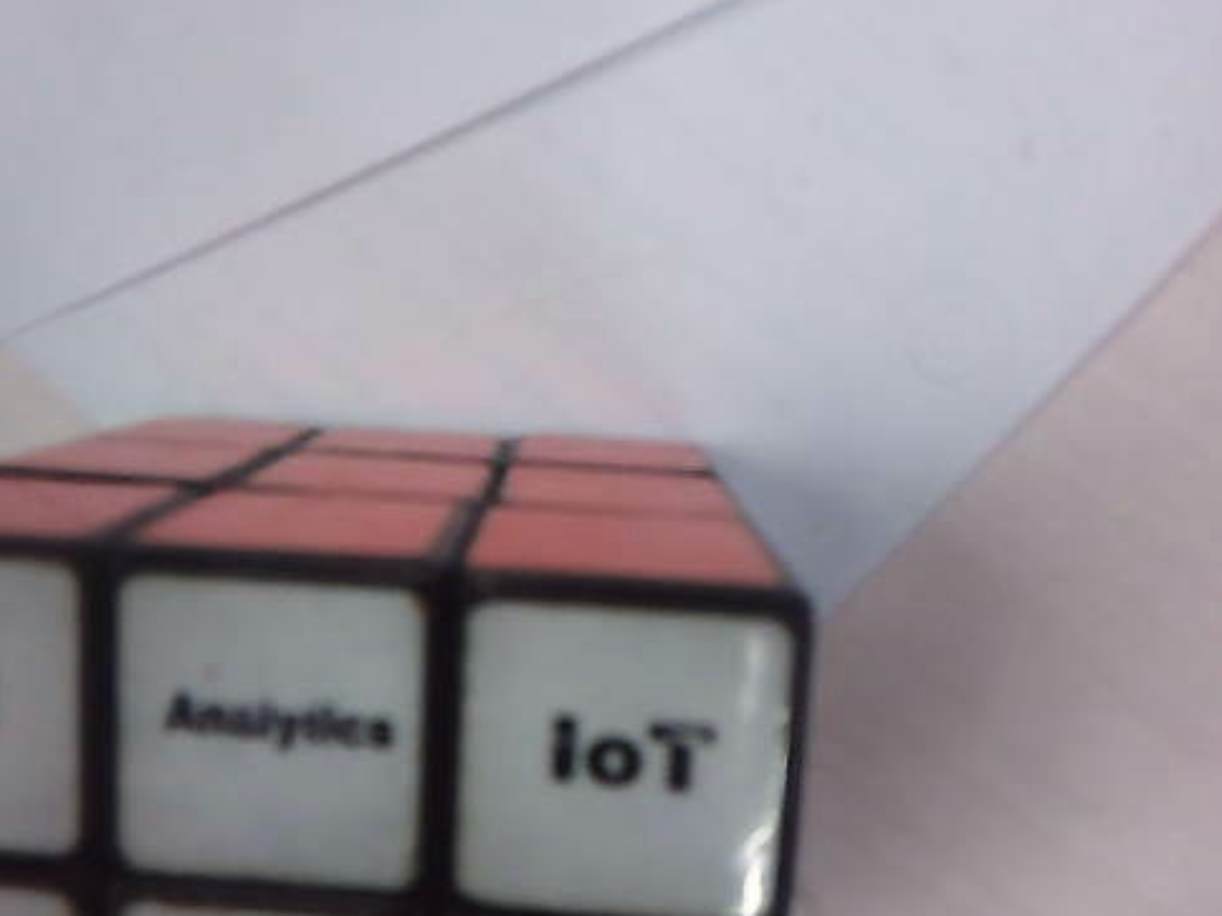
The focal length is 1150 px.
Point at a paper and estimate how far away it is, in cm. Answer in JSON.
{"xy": [836, 226], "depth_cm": 11.0}
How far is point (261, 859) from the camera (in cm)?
6.3
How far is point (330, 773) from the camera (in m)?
0.06
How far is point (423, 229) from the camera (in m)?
0.12
